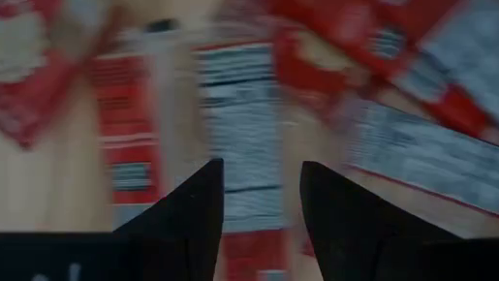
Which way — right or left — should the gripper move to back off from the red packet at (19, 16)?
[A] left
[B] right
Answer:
B
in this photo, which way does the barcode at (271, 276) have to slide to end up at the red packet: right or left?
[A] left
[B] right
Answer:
A
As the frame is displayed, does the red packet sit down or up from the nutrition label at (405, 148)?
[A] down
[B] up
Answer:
B
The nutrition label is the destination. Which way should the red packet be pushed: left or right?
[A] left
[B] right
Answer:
B
